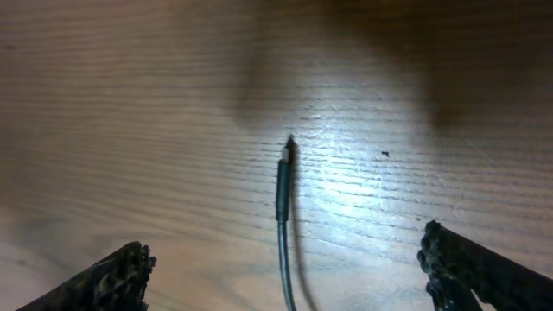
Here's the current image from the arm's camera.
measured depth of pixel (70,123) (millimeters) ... 171
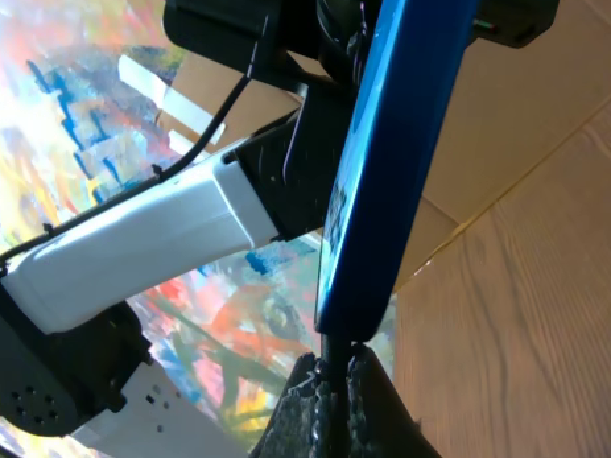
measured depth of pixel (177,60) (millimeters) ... 795
